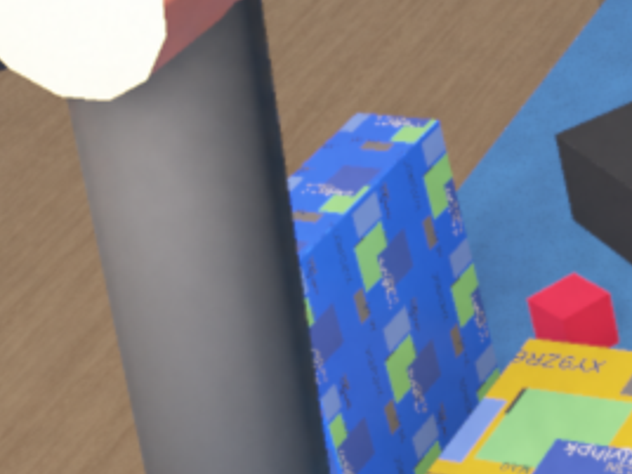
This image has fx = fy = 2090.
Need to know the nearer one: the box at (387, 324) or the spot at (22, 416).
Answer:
box at (387, 324)
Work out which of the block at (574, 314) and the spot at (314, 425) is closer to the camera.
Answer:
spot at (314, 425)
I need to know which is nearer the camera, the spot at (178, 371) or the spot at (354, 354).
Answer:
spot at (178, 371)
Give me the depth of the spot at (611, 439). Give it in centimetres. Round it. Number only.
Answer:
117
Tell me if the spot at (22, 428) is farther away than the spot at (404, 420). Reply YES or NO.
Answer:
YES.
